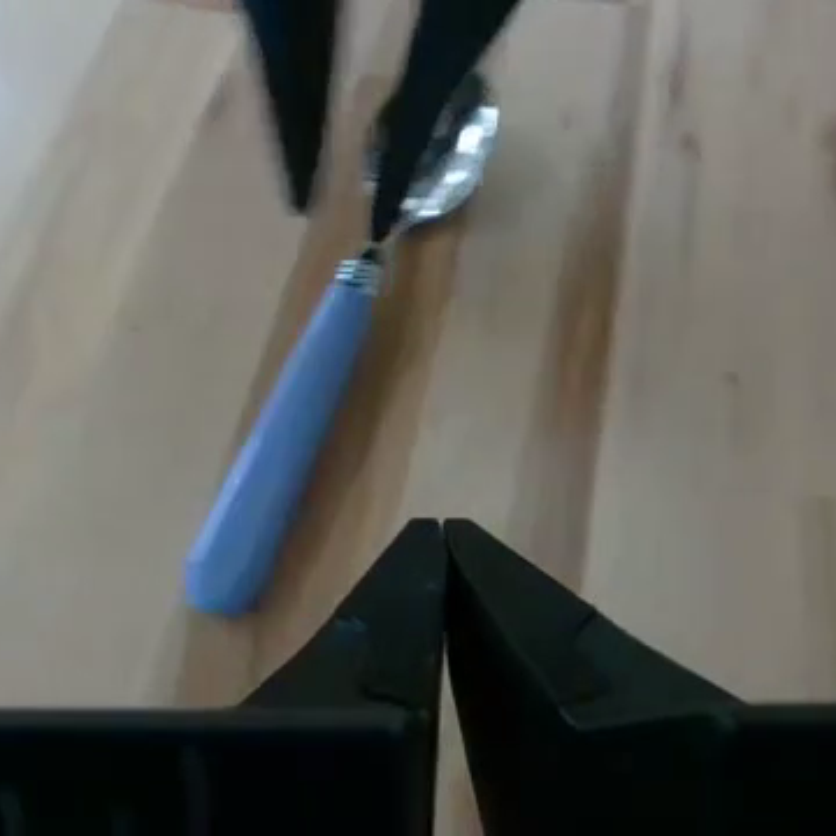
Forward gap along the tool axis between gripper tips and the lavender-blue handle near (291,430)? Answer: It's 0.071 m.
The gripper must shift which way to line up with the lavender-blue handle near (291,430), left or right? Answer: The lavender-blue handle near (291,430)? left.
